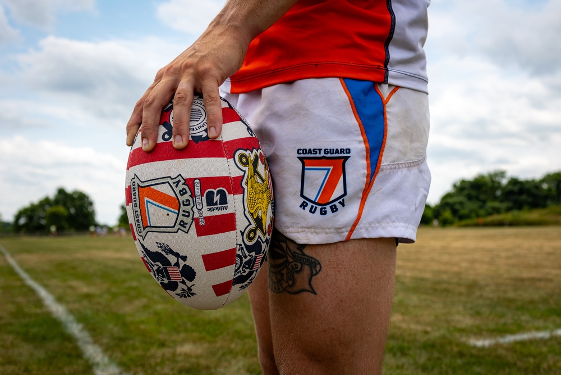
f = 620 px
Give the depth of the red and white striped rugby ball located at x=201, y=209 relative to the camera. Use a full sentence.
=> From the lens, the red and white striped rugby ball located at x=201, y=209 is about 78.4 cm away.
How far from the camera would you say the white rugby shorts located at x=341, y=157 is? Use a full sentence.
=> Looking through the camera, the white rugby shorts located at x=341, y=157 is about 80.3 cm away.
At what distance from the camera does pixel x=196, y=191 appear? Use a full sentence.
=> The camera is separated from pixel x=196, y=191 by 78.1 cm.
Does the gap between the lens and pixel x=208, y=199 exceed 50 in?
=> no
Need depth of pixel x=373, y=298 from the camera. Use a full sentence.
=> The camera is separated from pixel x=373, y=298 by 79.6 cm.
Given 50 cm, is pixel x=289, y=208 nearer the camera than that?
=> no
